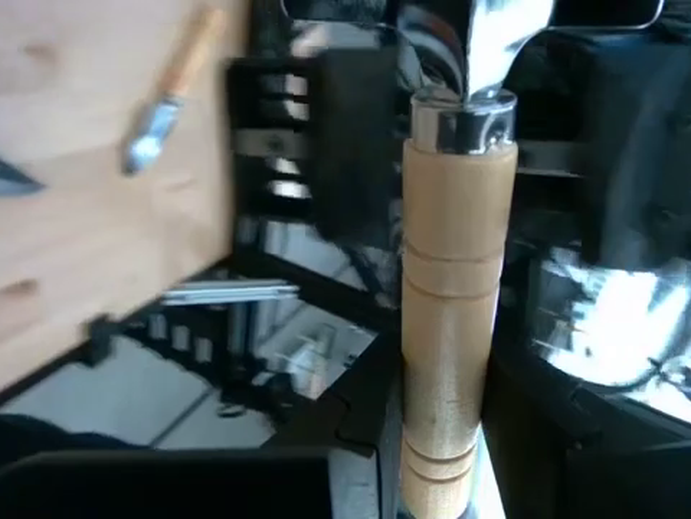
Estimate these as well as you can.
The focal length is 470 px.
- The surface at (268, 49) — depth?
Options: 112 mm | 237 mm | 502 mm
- 502 mm
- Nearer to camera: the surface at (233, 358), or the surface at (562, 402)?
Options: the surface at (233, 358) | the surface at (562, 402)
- the surface at (562, 402)
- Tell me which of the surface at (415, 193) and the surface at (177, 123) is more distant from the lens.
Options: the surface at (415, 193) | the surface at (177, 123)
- the surface at (177, 123)
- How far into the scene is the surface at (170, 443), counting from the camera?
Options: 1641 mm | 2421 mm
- 2421 mm
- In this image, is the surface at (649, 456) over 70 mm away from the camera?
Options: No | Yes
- No
